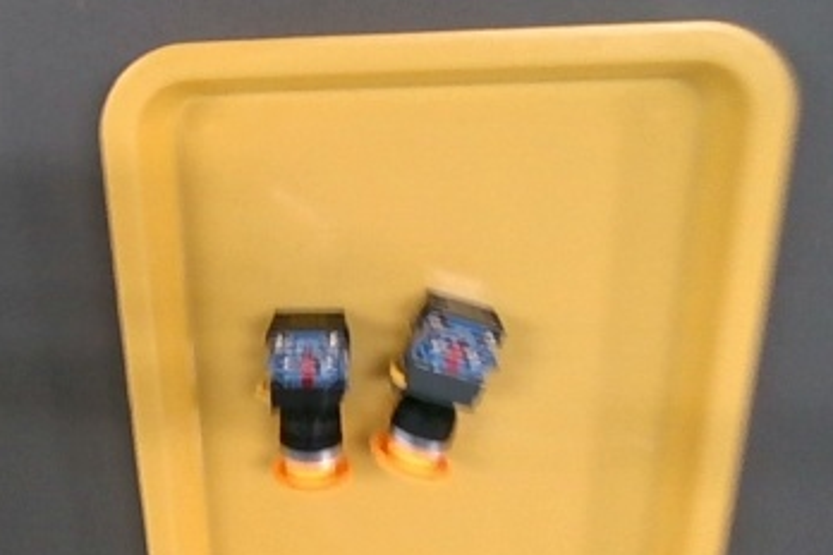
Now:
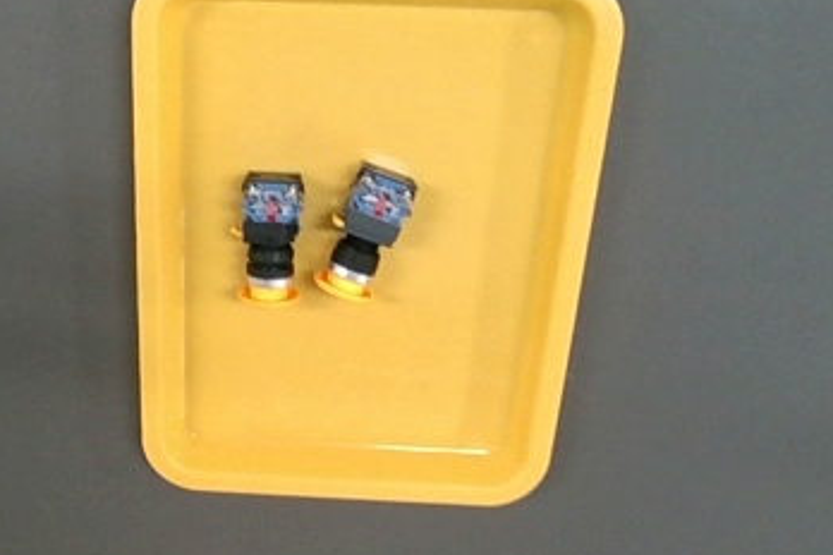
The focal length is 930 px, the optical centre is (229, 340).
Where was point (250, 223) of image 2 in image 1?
[279, 387]
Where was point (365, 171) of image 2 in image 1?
[430, 308]
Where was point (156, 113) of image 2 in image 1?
[143, 250]
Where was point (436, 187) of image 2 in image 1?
[528, 320]
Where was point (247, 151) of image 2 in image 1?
[271, 284]
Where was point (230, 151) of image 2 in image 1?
[249, 285]
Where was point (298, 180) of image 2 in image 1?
[340, 323]
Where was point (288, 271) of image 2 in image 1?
[334, 439]
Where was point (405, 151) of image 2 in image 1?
[484, 274]
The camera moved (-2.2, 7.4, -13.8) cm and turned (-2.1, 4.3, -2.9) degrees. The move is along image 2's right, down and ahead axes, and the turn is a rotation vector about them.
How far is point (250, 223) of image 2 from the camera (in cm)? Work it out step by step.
In image 1: (279, 387)
Lens distortion: small
With the camera's turn undone = (279, 387) rotated by (2.1, -4.3, 2.9) degrees = (208, 354)
Shift in y = 354 - 223 = 131 px
Pixels from centre = 354 - 340 = 14 px
Depth = (focal length · move down - pixels from centre · move ahead) / shift = (930 · 7.4 - 14 · (-13.8)) / 131 = (6882 - (-193.2)) / 131 = 7075.2 / 131 = 54.0 cm
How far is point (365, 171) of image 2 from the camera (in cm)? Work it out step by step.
In image 1: (430, 308)
Lens distortion: small
With the camera's turn undone = (430, 308) rotated by (2.1, -4.3, 2.9) degrees = (360, 283)
Shift in y = 283 - 171 = 112 px
Pixels from centre = 283 - 340 = -57 px
Depth = (focal length · move down - pixels from centre · move ahead) / shift = (930 · 7.4 - (-57) · (-13.8)) / 112 = (6882 - 786.6) / 112 = 6095.4 / 112 = 54.4 cm
